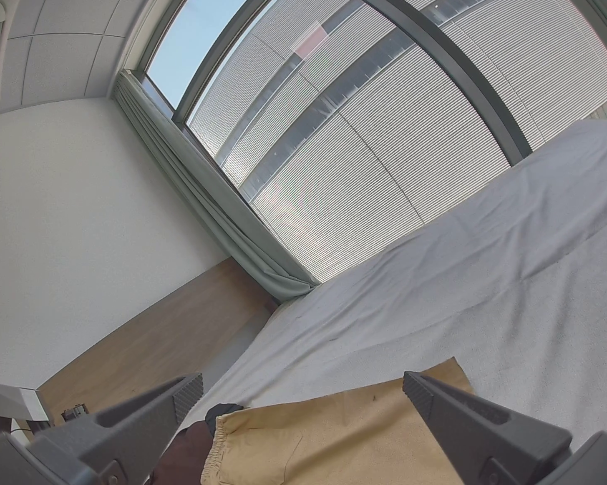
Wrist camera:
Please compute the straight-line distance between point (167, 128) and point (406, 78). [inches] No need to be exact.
Estimated: 58 in.
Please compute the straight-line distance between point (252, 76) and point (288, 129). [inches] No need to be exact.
Estimated: 18 in.
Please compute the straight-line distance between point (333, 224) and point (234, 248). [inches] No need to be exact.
Estimated: 24 in.
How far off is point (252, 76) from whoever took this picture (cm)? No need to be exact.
Approximately 114 cm.
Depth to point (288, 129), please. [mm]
1156 mm or so.
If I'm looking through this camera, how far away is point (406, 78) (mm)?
Close to 852 mm.
